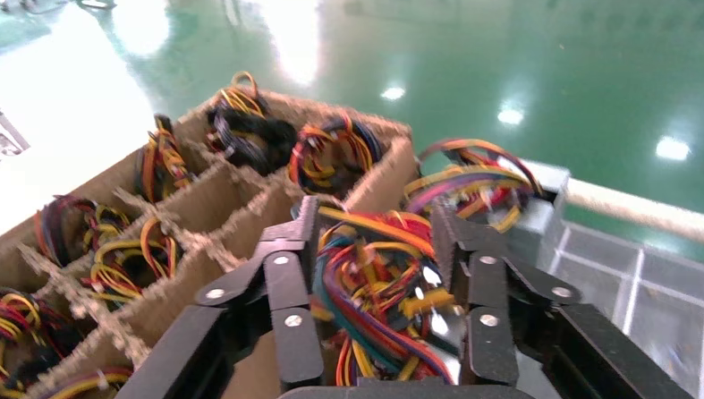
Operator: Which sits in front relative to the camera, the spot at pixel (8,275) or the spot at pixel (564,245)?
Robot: The spot at pixel (8,275)
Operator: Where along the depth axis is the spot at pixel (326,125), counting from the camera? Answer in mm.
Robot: 368 millimetres
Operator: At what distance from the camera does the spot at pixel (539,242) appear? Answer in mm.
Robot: 316 millimetres
